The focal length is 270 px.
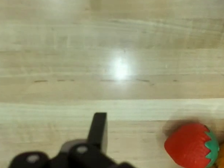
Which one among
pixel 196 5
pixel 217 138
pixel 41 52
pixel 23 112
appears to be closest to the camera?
pixel 196 5

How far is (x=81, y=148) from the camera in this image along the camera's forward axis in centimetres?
11.3

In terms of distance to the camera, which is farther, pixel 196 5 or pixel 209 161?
pixel 209 161

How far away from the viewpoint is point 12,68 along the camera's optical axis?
0.238 m

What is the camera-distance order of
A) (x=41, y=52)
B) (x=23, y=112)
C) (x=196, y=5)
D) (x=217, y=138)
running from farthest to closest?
(x=217, y=138), (x=23, y=112), (x=41, y=52), (x=196, y=5)

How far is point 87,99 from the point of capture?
0.254 metres

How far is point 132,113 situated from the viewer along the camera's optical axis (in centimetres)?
26.3

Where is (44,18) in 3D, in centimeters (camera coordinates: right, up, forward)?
(-5.2, 5.1, 21.5)

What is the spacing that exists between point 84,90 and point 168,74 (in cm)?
7.9

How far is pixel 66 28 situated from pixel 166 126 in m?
0.139

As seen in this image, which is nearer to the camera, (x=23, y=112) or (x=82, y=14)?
(x=82, y=14)

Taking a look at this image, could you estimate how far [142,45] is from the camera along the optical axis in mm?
226

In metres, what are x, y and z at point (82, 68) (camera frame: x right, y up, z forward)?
(-0.025, 0.014, 0.237)

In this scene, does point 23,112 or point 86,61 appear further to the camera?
point 23,112

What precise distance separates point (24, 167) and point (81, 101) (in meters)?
0.155

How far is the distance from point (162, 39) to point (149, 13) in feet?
0.082

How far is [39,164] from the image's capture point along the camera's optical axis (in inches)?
4.05

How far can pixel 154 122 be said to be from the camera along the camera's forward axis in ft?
0.883

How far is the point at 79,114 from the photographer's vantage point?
0.263 m

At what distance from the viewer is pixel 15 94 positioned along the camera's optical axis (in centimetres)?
25.1

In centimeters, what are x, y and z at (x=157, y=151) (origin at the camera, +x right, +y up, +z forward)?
(5.1, -7.5, 29.1)

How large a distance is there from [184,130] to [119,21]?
0.121 m

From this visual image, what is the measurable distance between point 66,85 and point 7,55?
0.178 feet
